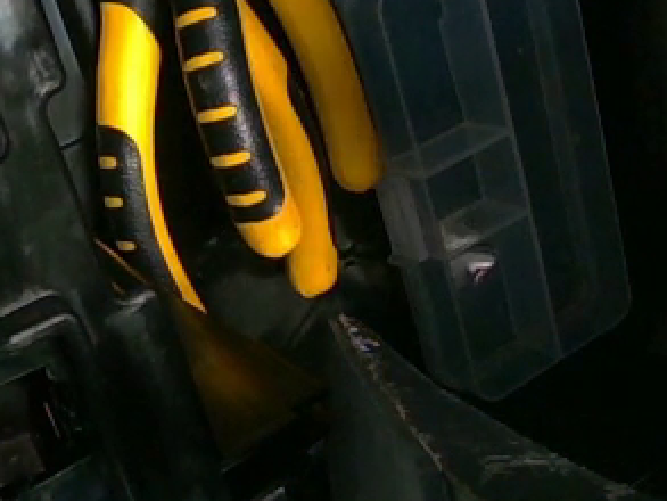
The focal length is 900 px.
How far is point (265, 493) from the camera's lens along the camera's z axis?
130 mm

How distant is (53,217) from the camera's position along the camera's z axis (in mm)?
105

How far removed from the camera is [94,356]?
0.362 feet

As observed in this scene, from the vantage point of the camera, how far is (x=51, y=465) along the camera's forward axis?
0.381 ft

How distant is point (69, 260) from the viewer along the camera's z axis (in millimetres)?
107

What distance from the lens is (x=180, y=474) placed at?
0.394 ft

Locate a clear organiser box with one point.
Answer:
(483,158)

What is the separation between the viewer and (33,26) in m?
0.100
